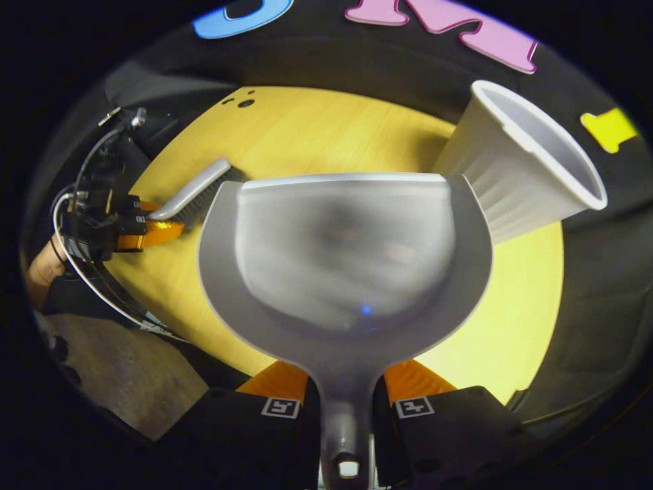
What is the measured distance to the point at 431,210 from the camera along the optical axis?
156mm

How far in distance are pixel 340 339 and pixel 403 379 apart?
0.188 feet

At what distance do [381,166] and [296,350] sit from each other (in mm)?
354

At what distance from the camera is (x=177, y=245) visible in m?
0.326

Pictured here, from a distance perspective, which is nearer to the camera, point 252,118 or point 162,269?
point 162,269

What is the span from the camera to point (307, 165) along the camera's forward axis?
36.6 cm

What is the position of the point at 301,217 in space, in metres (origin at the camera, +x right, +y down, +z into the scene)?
(-0.020, -0.025, 0.170)

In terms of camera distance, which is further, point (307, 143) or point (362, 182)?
point (307, 143)

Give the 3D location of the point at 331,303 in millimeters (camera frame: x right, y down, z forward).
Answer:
(3, 47, 150)

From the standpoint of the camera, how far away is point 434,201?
15.7 centimetres

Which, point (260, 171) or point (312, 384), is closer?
point (312, 384)

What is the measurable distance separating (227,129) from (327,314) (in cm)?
54.2

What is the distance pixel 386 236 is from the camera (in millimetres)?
159

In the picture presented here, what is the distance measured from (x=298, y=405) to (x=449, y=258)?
145 millimetres

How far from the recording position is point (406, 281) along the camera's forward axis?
148mm

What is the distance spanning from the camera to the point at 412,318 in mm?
134

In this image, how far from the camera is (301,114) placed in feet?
1.447

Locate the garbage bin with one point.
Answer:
[519,170]
